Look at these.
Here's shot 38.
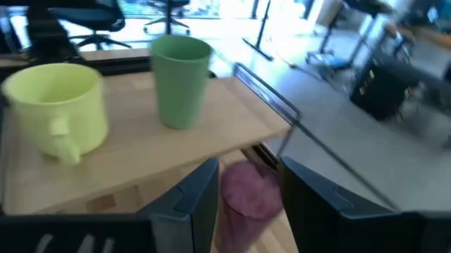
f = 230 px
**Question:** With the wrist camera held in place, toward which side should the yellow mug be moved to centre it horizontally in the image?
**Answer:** right

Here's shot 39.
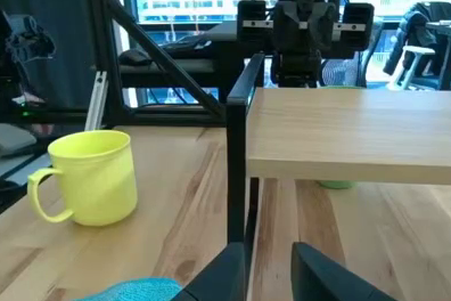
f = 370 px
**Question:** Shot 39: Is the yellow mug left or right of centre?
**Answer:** left

